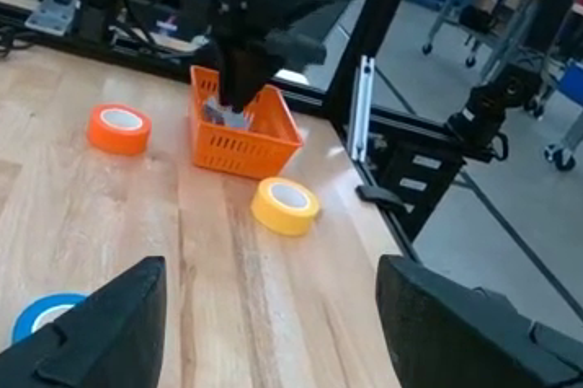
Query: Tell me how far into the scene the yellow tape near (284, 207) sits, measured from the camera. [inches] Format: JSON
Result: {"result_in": 19.0}
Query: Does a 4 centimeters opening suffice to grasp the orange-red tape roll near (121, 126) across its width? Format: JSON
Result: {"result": false}
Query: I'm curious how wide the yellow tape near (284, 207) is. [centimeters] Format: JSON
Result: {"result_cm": 5.7}
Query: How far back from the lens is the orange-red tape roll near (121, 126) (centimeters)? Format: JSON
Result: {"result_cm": 51.6}
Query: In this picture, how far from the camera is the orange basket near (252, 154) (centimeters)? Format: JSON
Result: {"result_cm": 53.4}
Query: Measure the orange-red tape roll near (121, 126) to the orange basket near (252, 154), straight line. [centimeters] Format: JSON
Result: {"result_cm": 13.2}
